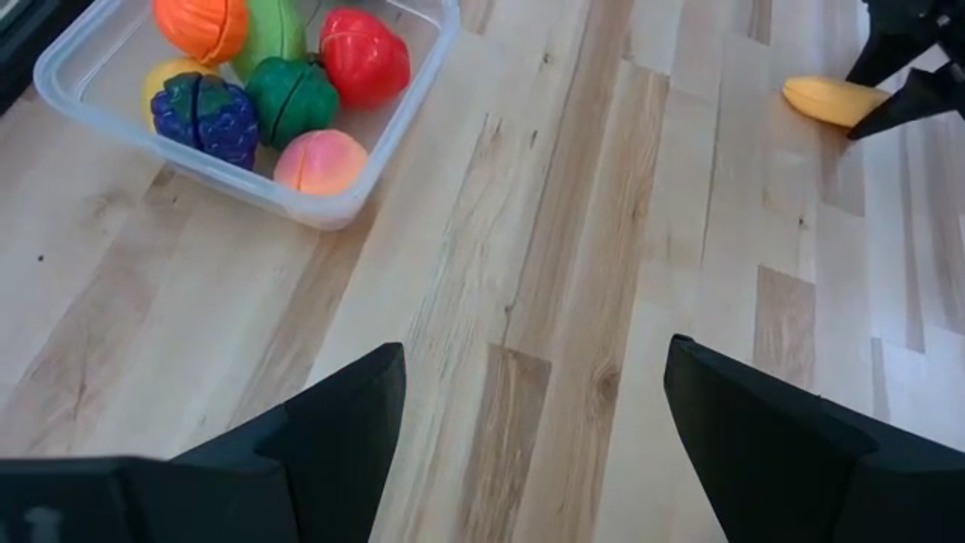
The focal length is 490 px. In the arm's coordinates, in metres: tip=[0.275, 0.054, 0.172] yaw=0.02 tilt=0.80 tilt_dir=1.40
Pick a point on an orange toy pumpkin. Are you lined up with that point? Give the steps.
Orange toy pumpkin: at (202, 24)
Going straight down, the gripper lands at: (445, 446)
Error right in the image ≈ -0.146 m
Error up in the image ≈ 0.202 m
Image right, in the arm's axes = (cos(yaw), sin(yaw)) = (cos(0.02), sin(0.02)) = (1.000, 0.020)
Image up, in the arm's axes = (-sin(yaw), cos(yaw)) = (-0.020, 1.000)
Move = error right · image right + error up · image up = -0.146 · (1.000, 0.020) + 0.202 · (-0.020, 1.000) = (-0.150, 0.199) m
New position = tip + move = (0.275, 0.054) + (-0.150, 0.199) = (0.125, 0.253) m
Distance to move = √((-0.150)² + 0.199²) = 0.249 m
Lined up (within 0.02 m)? 0.249 ≥ 0.02, so no
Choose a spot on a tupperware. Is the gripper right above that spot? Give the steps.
Tupperware: at (92, 68)
Going straight down, the gripper lands at: (445, 446)
Error right in the image ≈ -0.196 m
Error up in the image ≈ 0.173 m
Image right, in the arm's axes = (cos(yaw), sin(yaw)) = (cos(0.02), sin(0.02)) = (1.000, 0.020)
Image up, in the arm's axes = (-sin(yaw), cos(yaw)) = (-0.020, 1.000)
Move = error right · image right + error up · image up = -0.196 · (1.000, 0.020) + 0.173 · (-0.020, 1.000) = (-0.199, 0.169) m
New position = tip + move = (0.275, 0.054) + (-0.199, 0.169) = (0.076, 0.223) m
Distance to move = √((-0.199)² + 0.169²) = 0.261 m
Lined up (within 0.02 m)? 0.261 ≥ 0.02, so no
